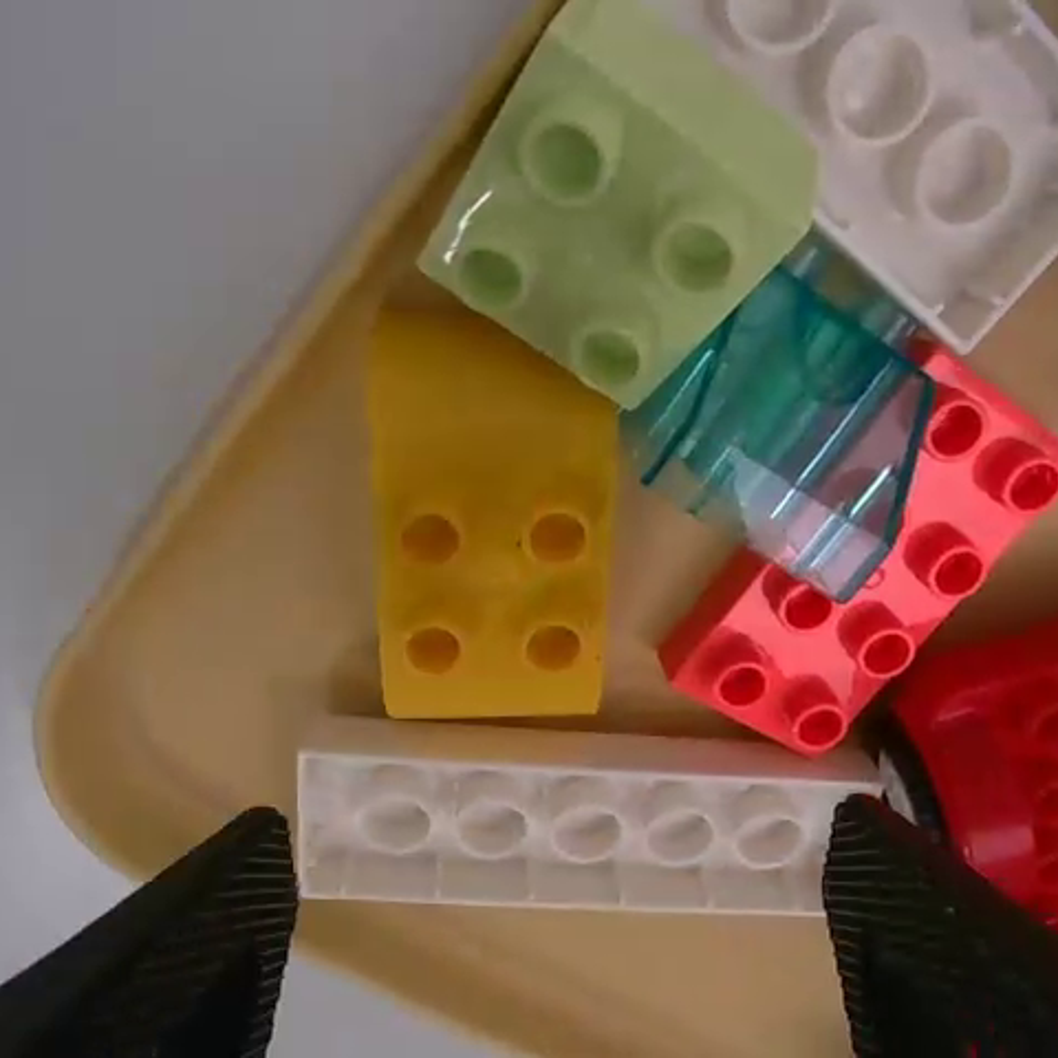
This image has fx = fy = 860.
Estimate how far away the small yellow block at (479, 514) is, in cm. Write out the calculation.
True size ≈ 3.2 cm
Opposite edges: (375, 514), (611, 514)
Apparent size = 611 - 375 = 236 px
Distance from the camera = focal length * true size / apparent size = 860 * 3.2 / 236 = 11.7 cm
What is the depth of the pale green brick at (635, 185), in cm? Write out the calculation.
True size ≈ 3.9 cm
Opposite edges: (523, 339), (721, 69)
Apparent size = sqrt((721 - 523)^2 + (339 - 69)^2) = 335 px
Distance from the camera = focal length * true size / apparent size = 860 * 3.9 / 335 = 10.0 cm
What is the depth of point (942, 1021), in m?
0.069
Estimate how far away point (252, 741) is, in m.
0.154
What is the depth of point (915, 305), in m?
0.114
